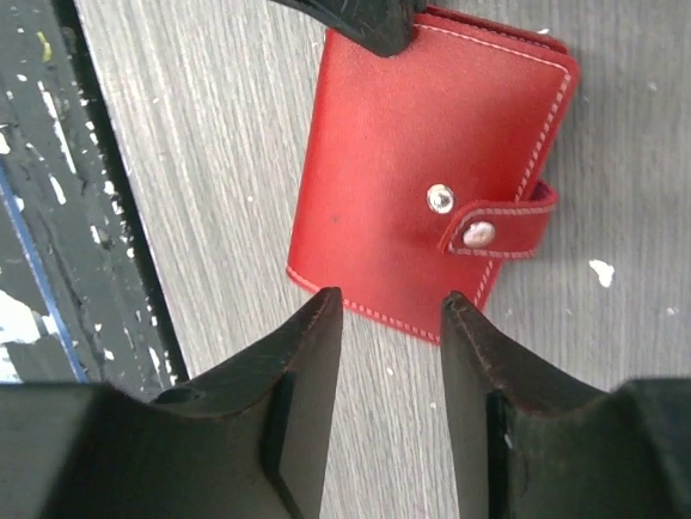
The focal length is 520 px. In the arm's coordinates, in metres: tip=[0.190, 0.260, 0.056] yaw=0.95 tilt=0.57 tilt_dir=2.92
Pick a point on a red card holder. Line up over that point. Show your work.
Red card holder: at (427, 205)
Where the gripper would land: (408, 264)
Offset right in the image ≈ 0.006 m
Offset up in the image ≈ 0.022 m
Image right, in the arm's axes = (cos(yaw), sin(yaw)) = (cos(0.95), sin(0.95)) = (0.582, 0.813)
Image up, in the arm's axes = (-sin(yaw), cos(yaw)) = (-0.813, 0.582)
Move = offset right × image right + offset up × image up = 0.006 × (0.582, 0.813) + 0.022 × (-0.813, 0.582) = (-0.014, 0.018) m
Goal = tip + move = (0.190, 0.260) + (-0.014, 0.018) = (0.176, 0.278) m
Length of the move = √((-0.014)² + 0.018²) = 0.023 m
Already lined up (within 0.02 m)? 0.023 ≥ 0.02, so no
